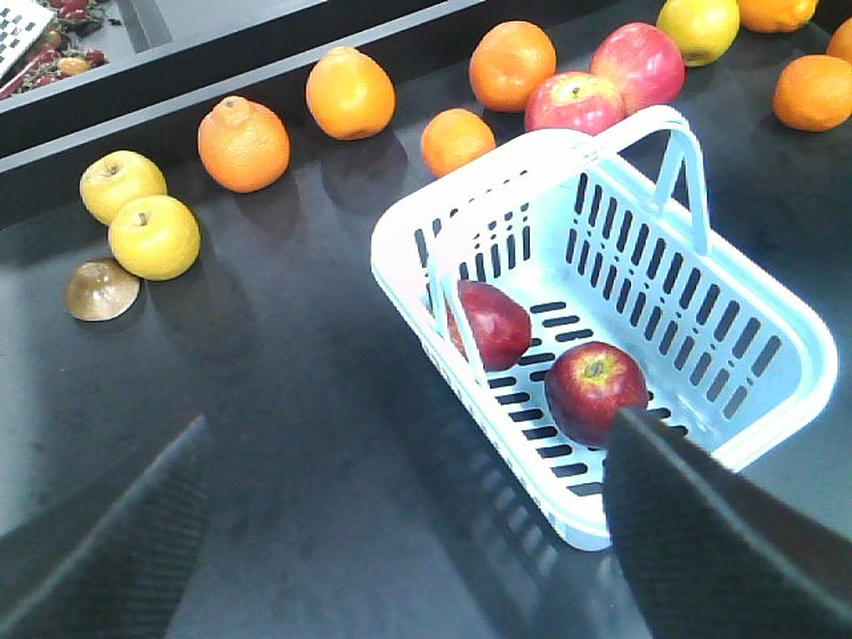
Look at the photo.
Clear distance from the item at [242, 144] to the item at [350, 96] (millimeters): 33
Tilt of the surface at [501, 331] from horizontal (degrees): 49
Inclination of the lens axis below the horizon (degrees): 57
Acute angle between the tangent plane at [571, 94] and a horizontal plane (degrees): 10
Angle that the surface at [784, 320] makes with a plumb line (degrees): 24
